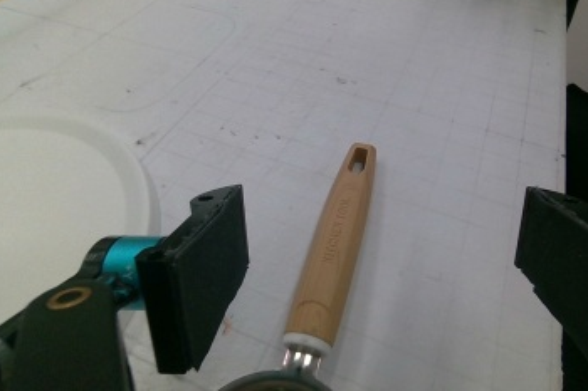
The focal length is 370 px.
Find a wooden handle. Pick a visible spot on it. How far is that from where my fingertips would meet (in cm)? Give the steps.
Where the fingertips would meet: at (379, 210), depth ≈ 11.2 cm
Wooden handle: at (326, 272), depth ≈ 15.8 cm
Forward = object depth − fingertip depth = 15.8 − 11.2 = 4.6 cm
Right of the fingertips ≈ -1.8 cm
Down from the fingertips ≈ 3.0 cm
Total distance = √(forward² + right² + down²) = √(4.6² + (-1.8)² + 3.0²) = 5.8 cm
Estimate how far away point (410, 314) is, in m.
0.167
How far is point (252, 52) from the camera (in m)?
0.301
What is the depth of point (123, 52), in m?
0.295
